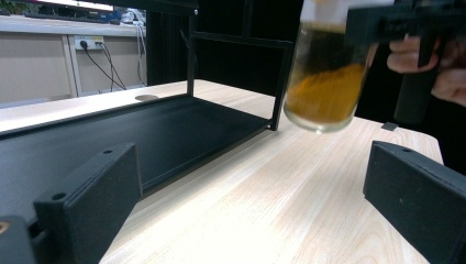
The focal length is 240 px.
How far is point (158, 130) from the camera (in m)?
0.328
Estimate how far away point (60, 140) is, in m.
0.277
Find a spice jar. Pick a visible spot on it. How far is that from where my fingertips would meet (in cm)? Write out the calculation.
Where the fingertips would meet: at (253, 148), depth ≈ 11.4 cm
Spice jar: at (329, 63), depth ≈ 16.4 cm
Ahead = object depth − fingertip depth = 16.4 − 11.4 = 5.0 cm
Right of the fingertips ≈ 5.7 cm
Down from the fingertips ≈ -5.5 cm
Total distance = √(ahead² + right² + down²) = √(5.0² + 5.7² + (-5.5)²) = 9.4 cm
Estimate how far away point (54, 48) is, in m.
1.332
